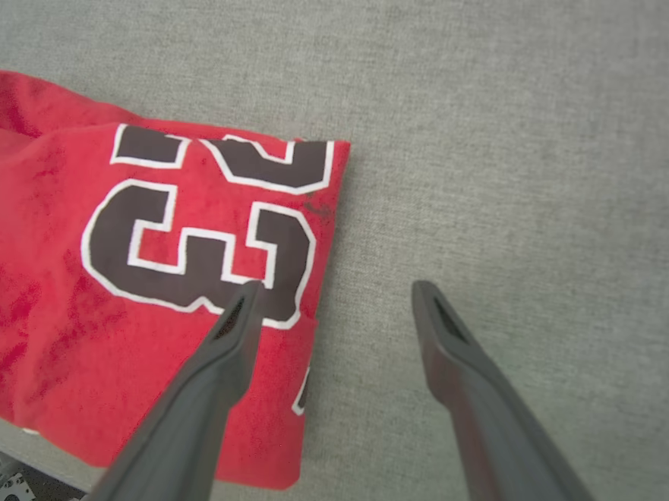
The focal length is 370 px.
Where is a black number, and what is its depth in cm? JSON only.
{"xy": [278, 162], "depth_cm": 13.6}
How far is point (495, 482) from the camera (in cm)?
6.0
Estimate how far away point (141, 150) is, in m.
0.134
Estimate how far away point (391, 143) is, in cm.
16.0
